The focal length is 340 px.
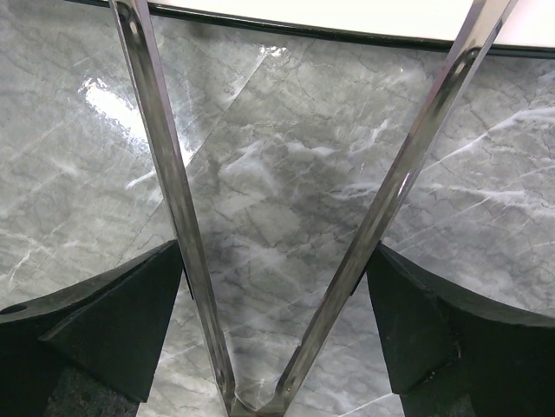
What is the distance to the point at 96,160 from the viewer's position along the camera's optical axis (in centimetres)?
14.0

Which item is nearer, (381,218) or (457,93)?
(457,93)

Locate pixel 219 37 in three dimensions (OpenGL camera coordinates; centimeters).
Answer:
(-2.4, 6.3, -12.6)

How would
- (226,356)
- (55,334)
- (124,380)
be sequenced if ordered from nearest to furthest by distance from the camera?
(55,334)
(124,380)
(226,356)

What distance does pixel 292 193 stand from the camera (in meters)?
0.144

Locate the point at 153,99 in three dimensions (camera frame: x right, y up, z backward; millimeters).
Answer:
(-45, 37, -118)

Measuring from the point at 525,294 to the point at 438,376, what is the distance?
110 millimetres

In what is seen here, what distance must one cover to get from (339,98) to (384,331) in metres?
0.088

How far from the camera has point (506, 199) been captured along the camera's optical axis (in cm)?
14.4

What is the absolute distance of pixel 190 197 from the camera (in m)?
0.143

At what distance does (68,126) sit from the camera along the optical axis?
13.6 centimetres

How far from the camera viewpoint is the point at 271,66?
0.129m

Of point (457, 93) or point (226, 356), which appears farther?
point (226, 356)

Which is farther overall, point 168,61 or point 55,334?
point 168,61

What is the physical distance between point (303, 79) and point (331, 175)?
1.54 inches

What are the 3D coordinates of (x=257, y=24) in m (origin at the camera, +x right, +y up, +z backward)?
(-0.009, 0.059, -0.110)

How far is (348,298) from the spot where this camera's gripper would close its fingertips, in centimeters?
4.3

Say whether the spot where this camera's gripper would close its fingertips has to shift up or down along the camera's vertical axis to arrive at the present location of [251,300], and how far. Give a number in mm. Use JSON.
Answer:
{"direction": "down", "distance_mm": 25}

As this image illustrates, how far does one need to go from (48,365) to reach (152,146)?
0.083 metres

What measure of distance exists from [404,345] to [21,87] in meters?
0.167

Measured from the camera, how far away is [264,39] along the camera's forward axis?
0.413ft

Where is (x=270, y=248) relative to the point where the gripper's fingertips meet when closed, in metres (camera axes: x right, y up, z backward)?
(0.000, 0.000, -0.002)

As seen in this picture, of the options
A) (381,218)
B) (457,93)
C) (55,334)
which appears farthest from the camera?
(381,218)

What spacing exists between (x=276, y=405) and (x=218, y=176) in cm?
12.5

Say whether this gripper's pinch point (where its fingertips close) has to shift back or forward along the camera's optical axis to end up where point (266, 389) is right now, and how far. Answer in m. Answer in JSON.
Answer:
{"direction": "forward", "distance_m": 0.027}

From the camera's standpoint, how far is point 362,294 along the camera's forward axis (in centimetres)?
15.9

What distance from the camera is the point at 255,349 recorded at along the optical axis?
0.554 ft
